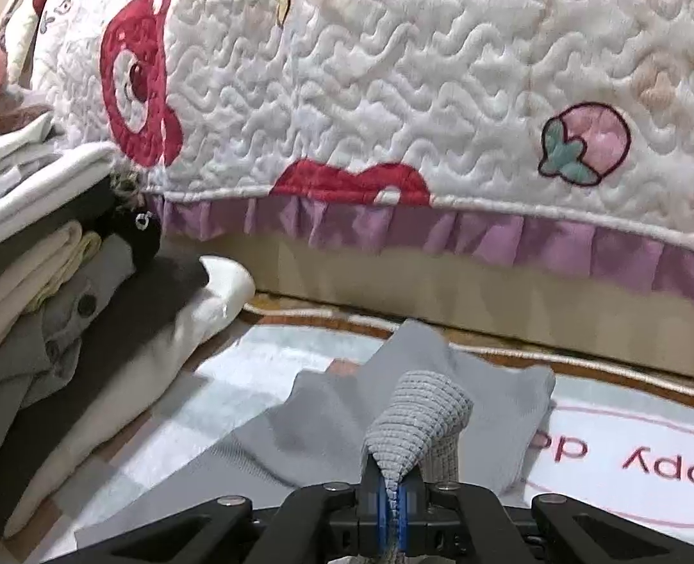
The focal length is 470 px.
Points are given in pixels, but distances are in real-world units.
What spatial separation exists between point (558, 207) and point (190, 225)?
0.41 metres

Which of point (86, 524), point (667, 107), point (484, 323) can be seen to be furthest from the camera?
point (484, 323)

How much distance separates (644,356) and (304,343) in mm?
334

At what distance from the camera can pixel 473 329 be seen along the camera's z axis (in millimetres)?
449

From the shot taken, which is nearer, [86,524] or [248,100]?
[86,524]

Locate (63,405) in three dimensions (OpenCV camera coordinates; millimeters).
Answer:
(-249, 96, 349)

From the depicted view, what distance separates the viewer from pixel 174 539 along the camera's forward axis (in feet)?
0.24

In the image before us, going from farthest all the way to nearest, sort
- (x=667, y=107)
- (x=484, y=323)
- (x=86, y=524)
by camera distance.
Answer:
(x=484, y=323) > (x=86, y=524) > (x=667, y=107)

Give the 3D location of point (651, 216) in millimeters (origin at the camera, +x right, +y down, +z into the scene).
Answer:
(225, -57, 301)

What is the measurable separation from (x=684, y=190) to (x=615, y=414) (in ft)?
0.61

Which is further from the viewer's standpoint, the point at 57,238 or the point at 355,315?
the point at 355,315

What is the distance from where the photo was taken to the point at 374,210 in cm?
42.2

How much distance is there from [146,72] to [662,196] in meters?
0.56

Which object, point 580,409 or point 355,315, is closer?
point 580,409

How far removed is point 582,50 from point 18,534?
61.1 centimetres

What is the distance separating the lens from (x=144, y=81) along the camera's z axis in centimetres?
51.9

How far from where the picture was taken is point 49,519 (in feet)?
1.08

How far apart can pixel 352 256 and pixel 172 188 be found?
24.2cm

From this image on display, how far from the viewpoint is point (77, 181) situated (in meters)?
0.32

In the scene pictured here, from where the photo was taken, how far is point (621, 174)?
0.30 metres

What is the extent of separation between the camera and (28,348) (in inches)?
12.22

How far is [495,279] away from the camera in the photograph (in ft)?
1.34

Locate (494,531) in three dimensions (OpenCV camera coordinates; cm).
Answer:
(2.5, 4.2, 7.0)
